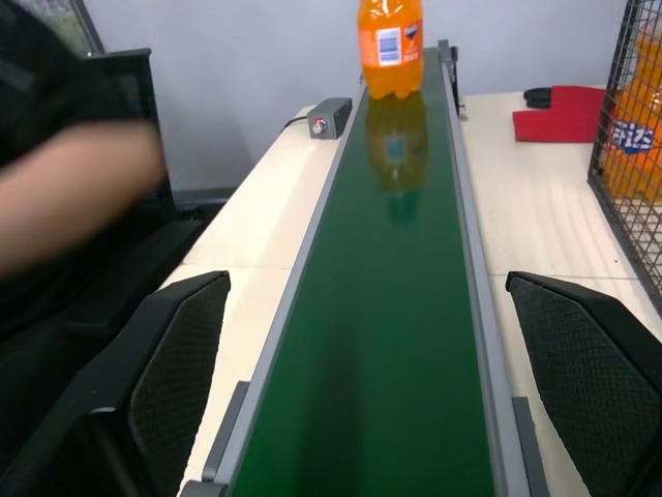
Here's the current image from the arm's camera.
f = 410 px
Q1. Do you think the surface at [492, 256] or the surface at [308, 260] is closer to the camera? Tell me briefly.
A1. The surface at [308, 260] is closest.

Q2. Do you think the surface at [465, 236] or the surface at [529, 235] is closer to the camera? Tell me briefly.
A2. The surface at [465, 236] is closest.

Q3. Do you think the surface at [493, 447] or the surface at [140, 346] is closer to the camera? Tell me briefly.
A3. The surface at [140, 346] is closest.

